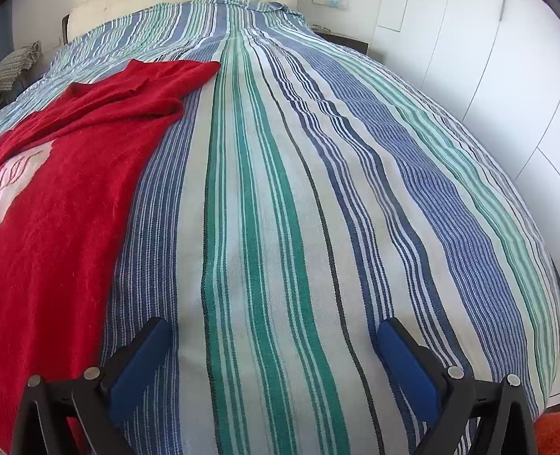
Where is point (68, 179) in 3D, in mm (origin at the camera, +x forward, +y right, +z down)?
(126, -152, -39)

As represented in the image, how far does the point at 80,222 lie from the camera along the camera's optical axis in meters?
0.107

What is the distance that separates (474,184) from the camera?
171 millimetres

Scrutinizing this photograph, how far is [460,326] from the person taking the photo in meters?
0.093

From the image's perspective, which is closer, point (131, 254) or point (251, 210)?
point (131, 254)

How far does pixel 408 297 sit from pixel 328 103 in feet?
0.652

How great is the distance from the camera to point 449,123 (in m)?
0.248

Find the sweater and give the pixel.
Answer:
(43, 231)

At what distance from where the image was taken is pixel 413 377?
0.206ft

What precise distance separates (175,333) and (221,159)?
115 mm

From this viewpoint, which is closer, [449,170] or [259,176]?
[259,176]

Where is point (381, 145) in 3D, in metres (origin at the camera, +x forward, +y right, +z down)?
(0.182, 0.083, -0.069)

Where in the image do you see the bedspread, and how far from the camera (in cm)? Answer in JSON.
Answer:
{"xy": [309, 198], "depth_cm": 13.7}

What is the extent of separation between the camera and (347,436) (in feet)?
0.211

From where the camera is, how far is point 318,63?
32.5 centimetres

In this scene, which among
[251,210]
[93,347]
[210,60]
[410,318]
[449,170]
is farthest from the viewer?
[210,60]

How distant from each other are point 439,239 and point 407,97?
25.0 centimetres

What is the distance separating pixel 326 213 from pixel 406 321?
0.070 m

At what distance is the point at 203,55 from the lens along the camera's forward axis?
1.179ft
